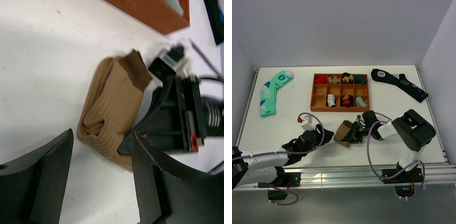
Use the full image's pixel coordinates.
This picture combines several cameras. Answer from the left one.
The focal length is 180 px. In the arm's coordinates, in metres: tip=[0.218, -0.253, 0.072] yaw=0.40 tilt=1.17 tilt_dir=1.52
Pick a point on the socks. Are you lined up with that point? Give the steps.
Socks: pixel (111, 109)
Where the gripper would land, going straight down: (61, 133)
Gap right in the image ≈ 0.055 m
Gap up in the image ≈ 0.029 m
Image right, in the arm's axes = (cos(yaw), sin(yaw)) = (cos(0.40), sin(0.40)) = (0.921, 0.389)
Image up, in the arm's axes = (-sin(yaw), cos(yaw)) = (-0.389, 0.921)
Move = gap right × image right + gap up × image up = 0.055 × (0.921, 0.389) + 0.029 × (-0.389, 0.921) = (0.039, 0.048) m
Target = tip + move = (0.218, -0.253) + (0.039, 0.048) = (0.257, -0.205) m
Distance to move = √(0.039² + 0.048²) = 0.062 m
Lined up (within 0.02 m)? 0.062 ≥ 0.02, so no
